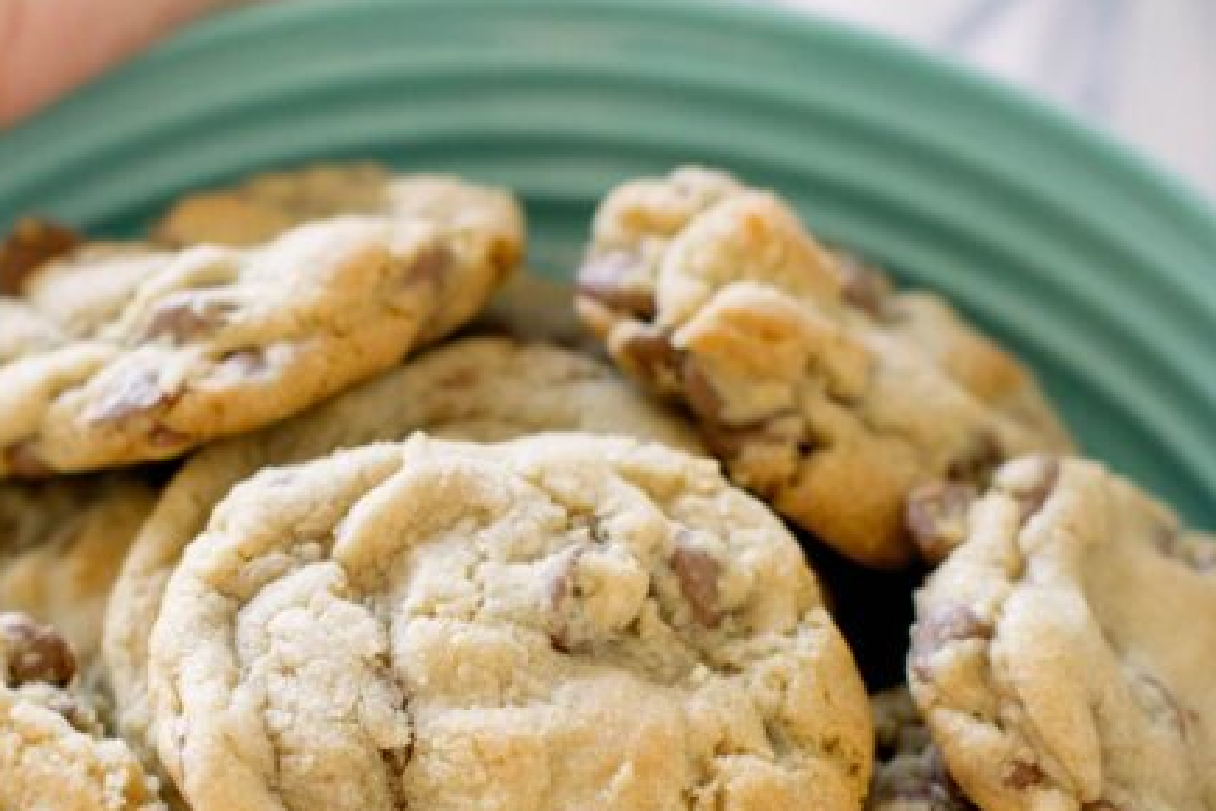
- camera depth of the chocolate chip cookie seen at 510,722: 368 mm
